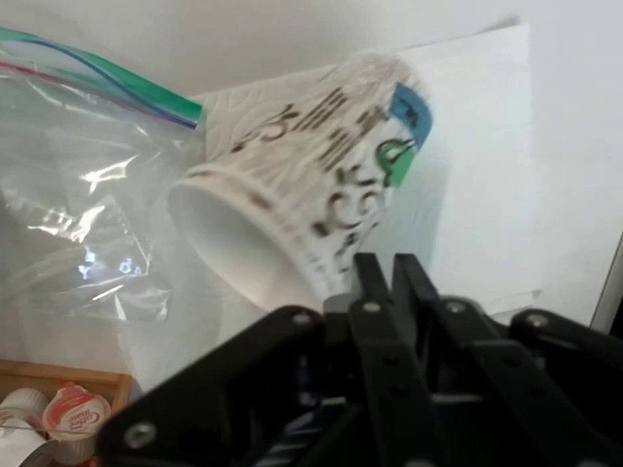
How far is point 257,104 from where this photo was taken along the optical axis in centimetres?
27.7

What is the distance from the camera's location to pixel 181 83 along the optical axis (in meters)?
0.266

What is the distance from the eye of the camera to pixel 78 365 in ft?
0.999

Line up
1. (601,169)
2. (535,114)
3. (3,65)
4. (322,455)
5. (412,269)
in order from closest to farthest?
(322,455)
(412,269)
(3,65)
(535,114)
(601,169)

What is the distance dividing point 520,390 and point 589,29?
29.4 cm

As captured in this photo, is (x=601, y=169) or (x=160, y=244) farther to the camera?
(x=601, y=169)

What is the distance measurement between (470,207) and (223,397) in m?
0.267

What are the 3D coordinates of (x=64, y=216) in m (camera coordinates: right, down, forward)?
(-0.138, -0.009, 0.272)

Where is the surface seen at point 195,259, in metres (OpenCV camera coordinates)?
(-0.070, 0.015, 0.296)

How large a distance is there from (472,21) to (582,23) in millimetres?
72

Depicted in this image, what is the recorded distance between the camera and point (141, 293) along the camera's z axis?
296mm

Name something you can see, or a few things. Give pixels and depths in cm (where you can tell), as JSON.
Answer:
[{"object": "napkin", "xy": [485, 152], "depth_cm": 31.6}, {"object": "cups", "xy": [314, 181]}]

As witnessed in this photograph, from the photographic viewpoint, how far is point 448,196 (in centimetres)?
32.0

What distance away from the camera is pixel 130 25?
252 mm

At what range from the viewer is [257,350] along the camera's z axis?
0.107 metres

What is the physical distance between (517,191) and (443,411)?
0.268 m

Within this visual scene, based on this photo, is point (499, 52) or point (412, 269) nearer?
point (412, 269)

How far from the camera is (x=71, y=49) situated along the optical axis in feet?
0.781
